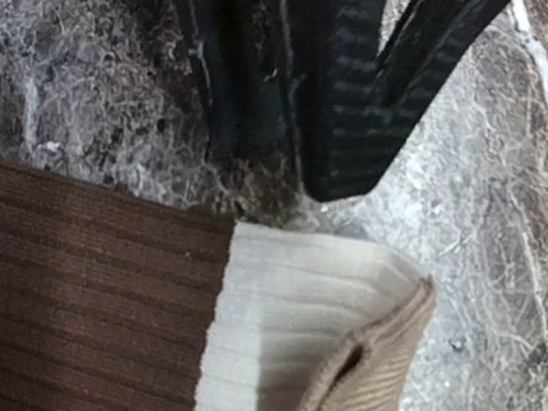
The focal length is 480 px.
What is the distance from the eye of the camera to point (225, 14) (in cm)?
7.8

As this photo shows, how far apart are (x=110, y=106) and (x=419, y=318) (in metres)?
0.086

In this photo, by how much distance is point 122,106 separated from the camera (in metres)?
0.107

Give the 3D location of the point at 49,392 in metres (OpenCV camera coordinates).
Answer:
(-0.051, 0.040, 0.093)

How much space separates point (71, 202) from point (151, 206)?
0.018m

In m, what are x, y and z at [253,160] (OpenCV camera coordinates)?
(-0.005, -0.010, 0.108)

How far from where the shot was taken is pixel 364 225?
109mm

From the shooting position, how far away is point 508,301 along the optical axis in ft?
0.365

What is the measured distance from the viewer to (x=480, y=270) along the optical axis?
111 millimetres

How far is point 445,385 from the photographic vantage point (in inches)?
4.23

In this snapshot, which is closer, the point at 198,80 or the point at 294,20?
the point at 294,20

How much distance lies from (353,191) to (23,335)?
0.078 meters

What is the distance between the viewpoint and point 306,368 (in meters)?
0.099

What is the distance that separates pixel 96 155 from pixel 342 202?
0.189ft

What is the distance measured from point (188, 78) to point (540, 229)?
9.8 cm

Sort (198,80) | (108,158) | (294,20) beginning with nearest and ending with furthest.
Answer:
(294,20), (198,80), (108,158)

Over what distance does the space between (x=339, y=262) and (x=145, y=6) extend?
0.078m

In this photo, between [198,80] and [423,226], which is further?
[423,226]

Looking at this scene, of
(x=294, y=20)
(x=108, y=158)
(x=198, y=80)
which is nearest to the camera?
(x=294, y=20)

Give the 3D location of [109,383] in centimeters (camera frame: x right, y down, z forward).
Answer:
(-3.6, 3.8, 9.4)

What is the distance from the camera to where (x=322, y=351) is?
0.099 meters

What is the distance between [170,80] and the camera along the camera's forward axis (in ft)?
0.355

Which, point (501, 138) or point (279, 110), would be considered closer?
point (279, 110)
